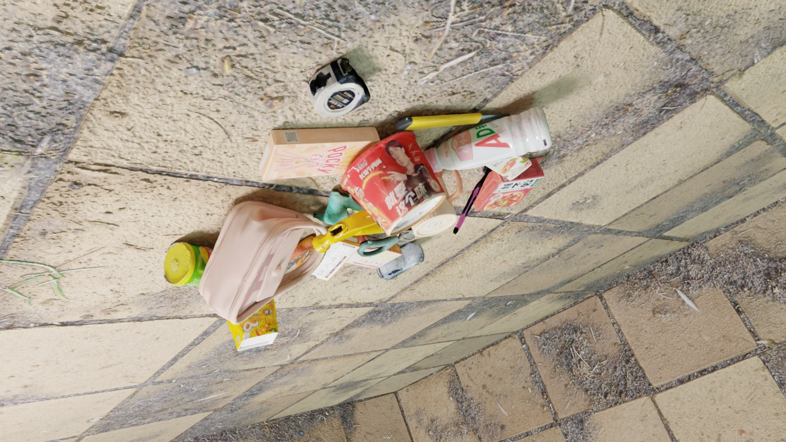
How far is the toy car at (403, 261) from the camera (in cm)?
128.6
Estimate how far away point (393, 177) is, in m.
0.791
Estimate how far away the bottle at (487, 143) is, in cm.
89.5
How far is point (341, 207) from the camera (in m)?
0.945
